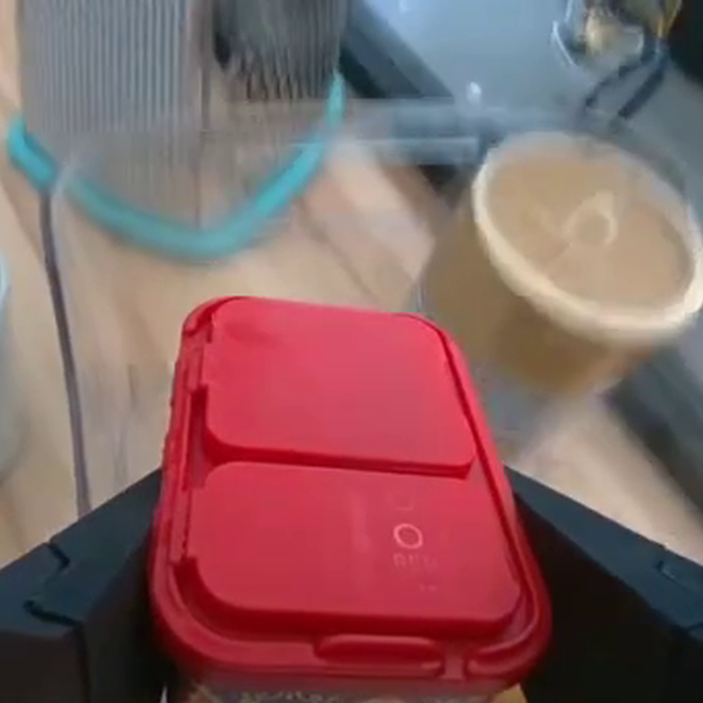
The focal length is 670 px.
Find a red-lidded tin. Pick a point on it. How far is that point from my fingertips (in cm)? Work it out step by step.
Where the fingertips would meet: at (349, 487), depth ≈ 10.9 cm
Red-lidded tin: at (352, 609), depth ≈ 7.2 cm
Forward = object depth − fingertip depth = 7.2 − 10.9 = -3.7 cm
Right of the fingertips ≈ -0.3 cm
Down from the fingertips ≈ 0.7 cm
Straight-line distance = √(forward² + right² + down²) = √((-3.7)² + (-0.3)² + 0.7²) = 3.8 cm
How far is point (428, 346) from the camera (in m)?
0.11
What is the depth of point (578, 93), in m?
1.89
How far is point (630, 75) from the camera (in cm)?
170.8
